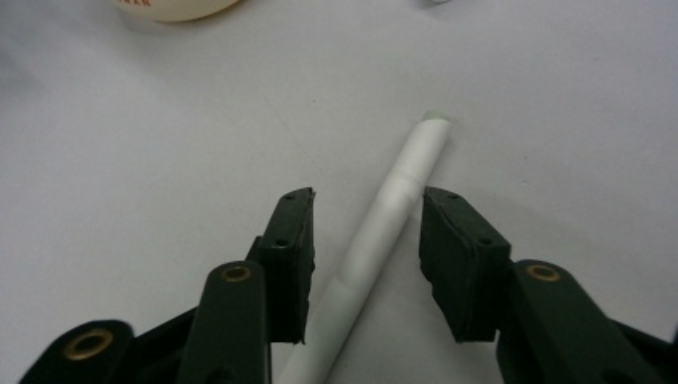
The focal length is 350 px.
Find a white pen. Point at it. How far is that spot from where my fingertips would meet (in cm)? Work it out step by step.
Where the fingertips would meet: at (365, 211), depth ≈ 11.2 cm
White pen: at (376, 232), depth ≈ 12.2 cm
Ahead = object depth − fingertip depth = 12.2 − 11.2 = 1.0 cm
Right of the fingertips ≈ 0.5 cm
Down from the fingertips ≈ 0.8 cm
Straight-line distance = √(ahead² + right² + down²) = √(1.0² + 0.5² + 0.8²) = 1.4 cm
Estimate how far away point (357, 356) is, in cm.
11.1
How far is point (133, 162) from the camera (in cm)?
14.9
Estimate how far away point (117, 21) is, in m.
0.181
